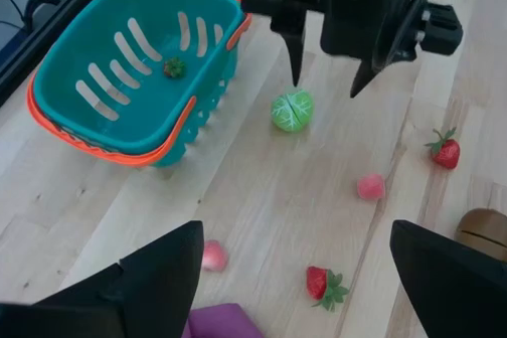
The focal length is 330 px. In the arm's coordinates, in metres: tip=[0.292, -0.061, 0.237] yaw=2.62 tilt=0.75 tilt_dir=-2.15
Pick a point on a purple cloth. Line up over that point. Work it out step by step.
Purple cloth: at (222, 335)
Where the gripper would land: (271, 291)
Error right in the picture ≈ -0.047 m
Error up in the picture ≈ -0.041 m
Picture right, in the arm's axes = (cos(yaw), sin(yaw)) = (cos(2.62), sin(2.62)) = (-0.867, 0.498)
Picture up, in the arm's axes = (-sin(yaw), cos(yaw)) = (-0.498, -0.867)
Move = error right × picture right + error up × picture up = -0.047 × (-0.867, 0.498) + (-0.041) × (-0.498, -0.867) = (0.061, 0.012) m
New position = tip + move = (0.292, -0.061) + (0.061, 0.012) = (0.353, -0.049) m
Distance to move = √(0.061² + 0.012²) = 0.062 m
Already lined up (within 0.02 m)? 0.062 ≥ 0.02, so no
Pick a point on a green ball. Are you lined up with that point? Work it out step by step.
Green ball: at (292, 107)
Where the gripper would land: (271, 291)
Error right in the picture ≈ 0.023 m
Error up in the picture ≈ 0.199 m
Picture right, in the arm's axes = (cos(yaw), sin(yaw)) = (cos(2.62), sin(2.62)) = (-0.867, 0.498)
Picture up, in the arm's axes = (-sin(yaw), cos(yaw)) = (-0.498, -0.867)
Move = error right × picture right + error up × picture up = 0.023 × (-0.867, 0.498) + 0.199 × (-0.498, -0.867) = (-0.119, -0.161) m
New position = tip + move = (0.292, -0.061) + (-0.119, -0.161) = (0.173, -0.222) m
Distance to move = √((-0.119)² + (-0.161)²) = 0.200 m
Lined up (within 0.02 m)? 0.200 ≥ 0.02, so no
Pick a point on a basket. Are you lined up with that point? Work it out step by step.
Basket: at (129, 113)
Where the gripper would land: (271, 291)
Error right in the picture ≈ -0.181 m
Error up in the picture ≈ 0.217 m
Picture right, in the arm's axes = (cos(yaw), sin(yaw)) = (cos(2.62), sin(2.62)) = (-0.867, 0.498)
Picture up, in the arm's axes = (-sin(yaw), cos(yaw)) = (-0.498, -0.867)
Move = error right × picture right + error up × picture up = -0.181 × (-0.867, 0.498) + 0.217 × (-0.498, -0.867) = (0.049, -0.278) m
New position = tip + move = (0.292, -0.061) + (0.049, -0.278) = (0.341, -0.339) m
Distance to move = √(0.049² + (-0.278)²) = 0.282 m
Lined up (within 0.02 m)? 0.282 ≥ 0.02, so no
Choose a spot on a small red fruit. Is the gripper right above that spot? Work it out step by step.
Small red fruit: at (446, 149)
Where the gripper would land: (271, 291)
Error right in the picture ≈ 0.200 m
Error up in the picture ≈ 0.150 m
Picture right, in the arm's axes = (cos(yaw), sin(yaw)) = (cos(2.62), sin(2.62)) = (-0.867, 0.498)
Picture up, in the arm's axes = (-sin(yaw), cos(yaw)) = (-0.498, -0.867)
Move = error right × picture right + error up × picture up = 0.200 × (-0.867, 0.498) + 0.150 × (-0.498, -0.867) = (-0.248, -0.030) m
New position = tip + move = (0.292, -0.061) + (-0.248, -0.030) = (0.044, -0.091) m
Distance to move = √((-0.248)² + (-0.030)²) = 0.250 m
Lined up (within 0.02 m)? 0.250 ≥ 0.02, so no
